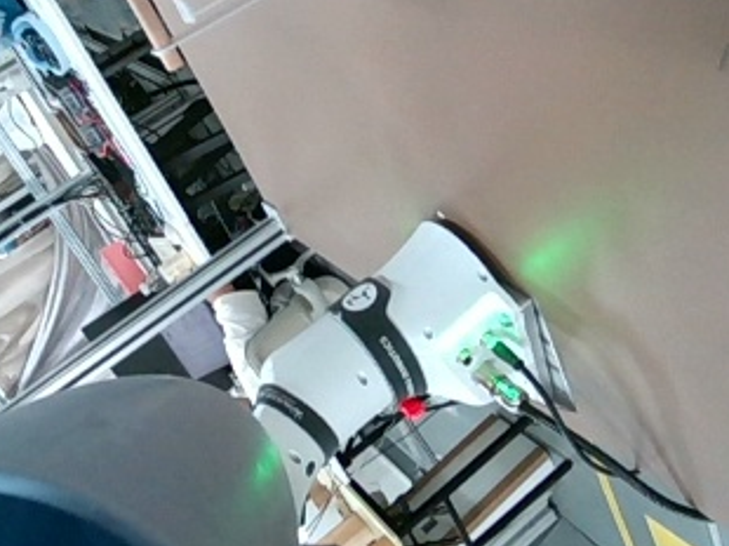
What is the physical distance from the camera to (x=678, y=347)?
0.716 meters

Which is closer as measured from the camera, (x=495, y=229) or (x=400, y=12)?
(x=400, y=12)

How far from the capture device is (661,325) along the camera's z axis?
719 mm

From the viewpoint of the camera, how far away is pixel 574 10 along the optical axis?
1.854 feet

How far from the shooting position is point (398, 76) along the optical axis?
0.846 m

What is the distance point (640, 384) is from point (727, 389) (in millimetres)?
131

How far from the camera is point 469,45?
0.703 meters

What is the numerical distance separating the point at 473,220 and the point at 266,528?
780 mm

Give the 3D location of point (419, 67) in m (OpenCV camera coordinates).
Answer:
(0.049, -0.181, 0.801)

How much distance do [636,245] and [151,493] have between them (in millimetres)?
596

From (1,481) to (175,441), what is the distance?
0.035 meters

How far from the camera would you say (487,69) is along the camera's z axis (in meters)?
0.702

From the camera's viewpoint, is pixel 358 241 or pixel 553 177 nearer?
pixel 553 177

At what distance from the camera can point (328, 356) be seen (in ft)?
3.098

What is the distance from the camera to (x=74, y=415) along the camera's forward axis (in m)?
0.149

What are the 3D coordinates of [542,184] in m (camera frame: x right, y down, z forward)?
(0.144, -0.072, 0.742)

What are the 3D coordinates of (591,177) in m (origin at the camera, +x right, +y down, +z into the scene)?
(0.167, -0.070, 0.670)

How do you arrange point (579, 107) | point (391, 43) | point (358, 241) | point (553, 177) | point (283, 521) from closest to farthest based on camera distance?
point (283, 521), point (579, 107), point (553, 177), point (391, 43), point (358, 241)

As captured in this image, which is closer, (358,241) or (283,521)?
(283,521)

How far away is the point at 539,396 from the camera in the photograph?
1.007 metres

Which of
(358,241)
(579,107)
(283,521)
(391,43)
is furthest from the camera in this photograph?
(358,241)

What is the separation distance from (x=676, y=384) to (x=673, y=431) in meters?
0.079

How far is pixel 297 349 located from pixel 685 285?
436 millimetres
